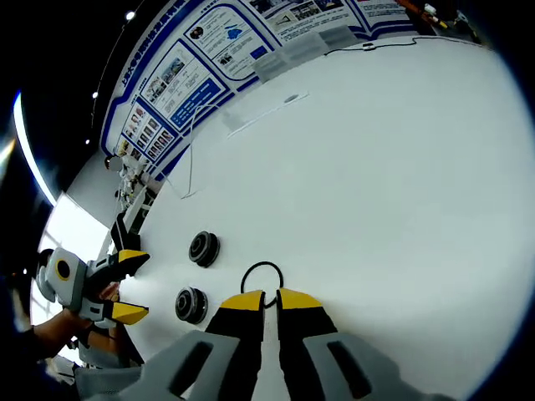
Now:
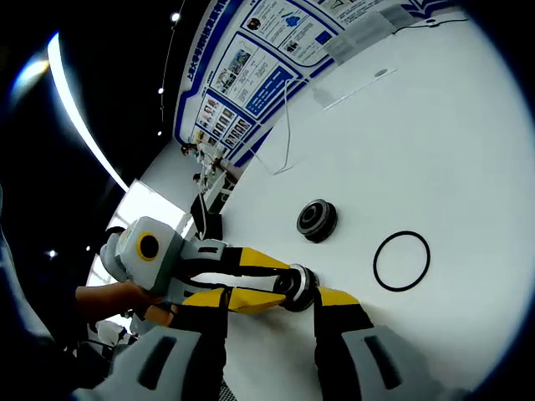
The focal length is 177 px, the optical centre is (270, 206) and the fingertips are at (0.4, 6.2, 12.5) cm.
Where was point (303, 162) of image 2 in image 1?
[204, 189]
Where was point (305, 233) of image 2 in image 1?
[193, 260]
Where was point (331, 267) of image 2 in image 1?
[213, 288]
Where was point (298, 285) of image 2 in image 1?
[189, 303]
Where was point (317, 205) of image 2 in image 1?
[202, 236]
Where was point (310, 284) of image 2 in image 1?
[198, 302]
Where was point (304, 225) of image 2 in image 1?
[193, 253]
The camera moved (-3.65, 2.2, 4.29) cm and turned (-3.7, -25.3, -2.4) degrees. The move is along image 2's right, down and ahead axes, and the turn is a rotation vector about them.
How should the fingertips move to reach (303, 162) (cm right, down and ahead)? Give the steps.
Same point in image 1: (204, 189)
Lens distortion: too large to triangulate
Depth ~ 32.0 cm
Right of the camera ~ 6.2 cm
Down from the camera ~ -8.3 cm
From the fingertips = (right, down, depth) - fingertips = (6.2, -8.3, 32.0) - (0.4, 6.2, 12.5) = (5.8, -14.5, 19.5) cm
Between the fingers? no
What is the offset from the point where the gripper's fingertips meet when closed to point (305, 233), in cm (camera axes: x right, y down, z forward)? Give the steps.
Same point in image 1: (193, 260)
Lens distortion: too large to triangulate
Depth ~ 16.8 cm
Right of the camera = (x - centre x) * depth / focal length = (305 - 270) * 16.8 / 177 = 3.3 cm
Down from the camera = (y - centre y) * depth / focal length = (233 - 206) * 16.8 / 177 = 2.6 cm
From the fingertips = (right, down, depth) - fingertips = (3.3, 2.6, 16.8) - (0.4, 6.2, 12.5) = (2.9, -3.6, 4.3) cm
Between the fingers? no
